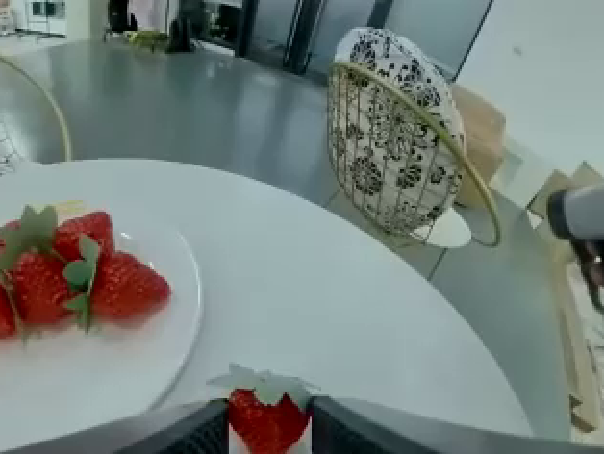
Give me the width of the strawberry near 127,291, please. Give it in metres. The strawberry near 127,291 is approximately 0.034 m in width.
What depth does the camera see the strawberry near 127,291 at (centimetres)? The strawberry near 127,291 has a depth from the camera of 12.0 cm.
